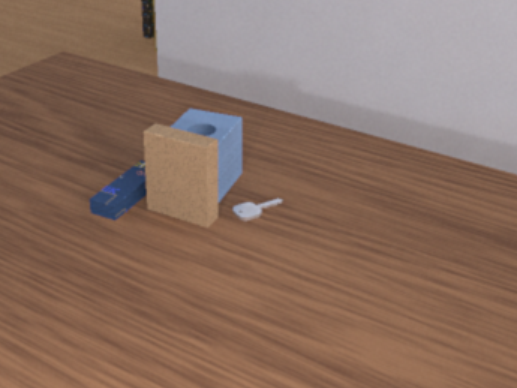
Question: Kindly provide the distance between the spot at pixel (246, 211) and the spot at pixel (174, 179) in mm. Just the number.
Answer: 82

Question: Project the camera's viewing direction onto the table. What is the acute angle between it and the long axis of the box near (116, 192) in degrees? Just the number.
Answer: 25

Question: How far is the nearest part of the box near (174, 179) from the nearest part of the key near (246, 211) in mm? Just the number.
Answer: 18

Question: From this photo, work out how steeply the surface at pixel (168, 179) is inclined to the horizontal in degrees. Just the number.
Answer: 90

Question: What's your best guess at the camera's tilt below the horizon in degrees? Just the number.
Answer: 31

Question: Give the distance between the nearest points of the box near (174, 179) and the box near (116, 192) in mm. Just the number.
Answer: 16

